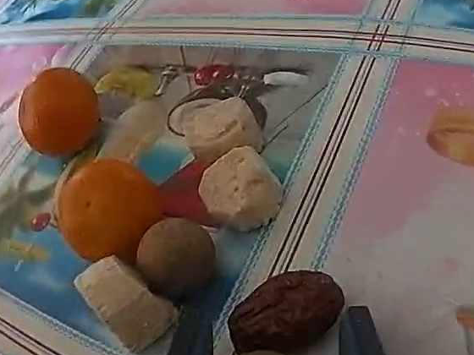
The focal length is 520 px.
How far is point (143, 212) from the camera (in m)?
0.148
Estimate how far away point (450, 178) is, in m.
0.148
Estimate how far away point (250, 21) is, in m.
0.222
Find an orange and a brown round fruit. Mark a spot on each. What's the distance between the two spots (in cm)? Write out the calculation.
Orange: pixel (109, 200), depth ~ 14.6 cm
Brown round fruit: pixel (175, 258), depth ~ 13.6 cm
Offset across the image ~ 2.6 cm
Depth offset = 14.6 - 13.6 = 1.0 cm
Straight-line distance = sqrt(offset across the image**2 + depth offset**2) = sqrt(2.6**2 + 1.0**2) = 2.8 cm
